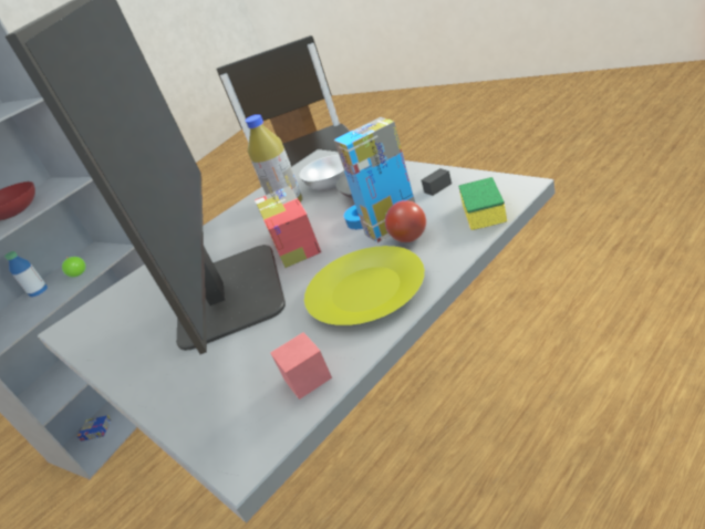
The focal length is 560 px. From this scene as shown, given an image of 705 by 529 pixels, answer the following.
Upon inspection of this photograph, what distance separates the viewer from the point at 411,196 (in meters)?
0.930

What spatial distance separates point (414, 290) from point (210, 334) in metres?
0.307

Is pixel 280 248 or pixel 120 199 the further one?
pixel 280 248

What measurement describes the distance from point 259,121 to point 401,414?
1.008m

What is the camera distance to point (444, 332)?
1.919 metres

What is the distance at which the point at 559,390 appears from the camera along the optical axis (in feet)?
5.196

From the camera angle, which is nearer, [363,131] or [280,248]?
[363,131]

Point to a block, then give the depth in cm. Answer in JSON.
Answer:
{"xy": [436, 182], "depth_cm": 100.1}

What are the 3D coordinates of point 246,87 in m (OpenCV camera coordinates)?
(-0.441, -0.735, 2.375)

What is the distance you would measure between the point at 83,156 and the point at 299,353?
319 millimetres

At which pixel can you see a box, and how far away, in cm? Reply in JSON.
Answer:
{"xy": [374, 173], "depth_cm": 87.8}

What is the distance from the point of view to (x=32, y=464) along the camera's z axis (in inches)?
78.64

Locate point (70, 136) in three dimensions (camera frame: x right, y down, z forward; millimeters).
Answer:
(-240, -109, 497)

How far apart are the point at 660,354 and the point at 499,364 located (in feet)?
1.510

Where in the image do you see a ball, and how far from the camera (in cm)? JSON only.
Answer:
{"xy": [405, 221], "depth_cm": 86.2}

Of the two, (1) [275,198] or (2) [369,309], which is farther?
(1) [275,198]

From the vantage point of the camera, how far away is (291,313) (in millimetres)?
841

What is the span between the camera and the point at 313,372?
0.687 meters

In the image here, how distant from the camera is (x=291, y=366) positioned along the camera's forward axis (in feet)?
2.200

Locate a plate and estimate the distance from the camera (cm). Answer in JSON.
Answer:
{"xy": [364, 284], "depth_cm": 83.9}

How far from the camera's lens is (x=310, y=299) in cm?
83.2
